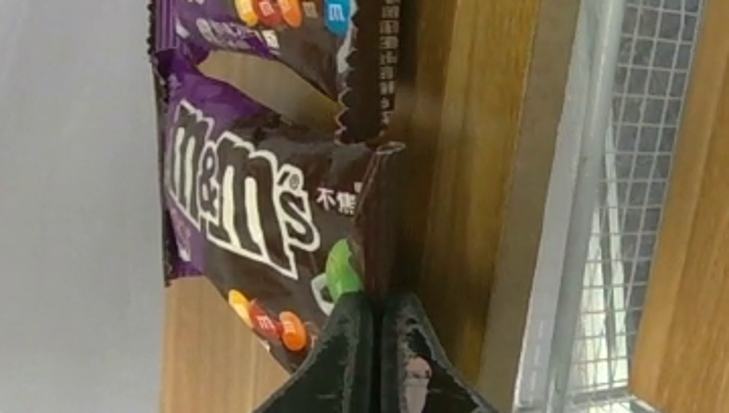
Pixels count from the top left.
hey which is further back, the surface at (213, 146) or the surface at (557, 167) The surface at (213, 146) is further.
What's the spatial distance between the surface at (606, 235) and the surface at (559, 106)? ~0.324 meters
farther from camera: the surface at (132, 41) than the surface at (482, 278)? Yep.
What distance is the surface at (559, 106) from the camera at? Maybe 0.136 meters.
what is distance of the surface at (606, 235) to the camera Depth: 0.445 meters.
What's the camera depth reading for the surface at (15, 1)? The camera is 0.398 meters from the surface at (15, 1).
